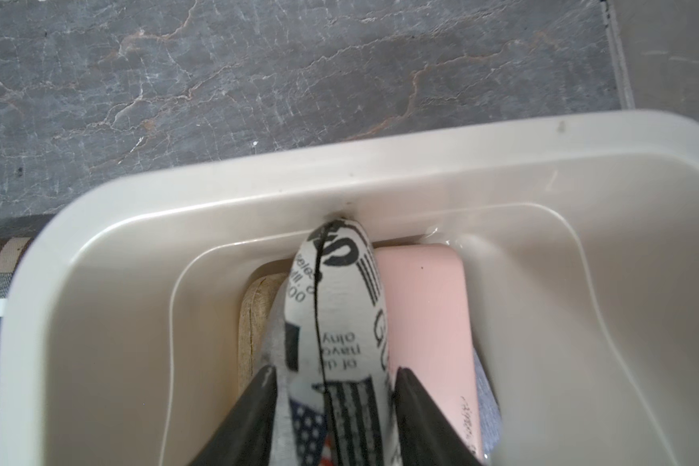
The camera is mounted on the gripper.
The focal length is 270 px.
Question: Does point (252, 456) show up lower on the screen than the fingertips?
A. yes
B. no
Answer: A

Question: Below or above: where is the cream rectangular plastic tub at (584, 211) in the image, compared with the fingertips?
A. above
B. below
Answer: A

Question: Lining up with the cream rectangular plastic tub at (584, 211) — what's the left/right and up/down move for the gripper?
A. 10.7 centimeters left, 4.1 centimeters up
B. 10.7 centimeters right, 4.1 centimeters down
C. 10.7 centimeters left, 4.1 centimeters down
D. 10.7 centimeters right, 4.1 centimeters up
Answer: D

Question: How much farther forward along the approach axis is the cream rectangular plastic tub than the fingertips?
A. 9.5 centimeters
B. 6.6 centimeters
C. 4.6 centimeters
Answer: C

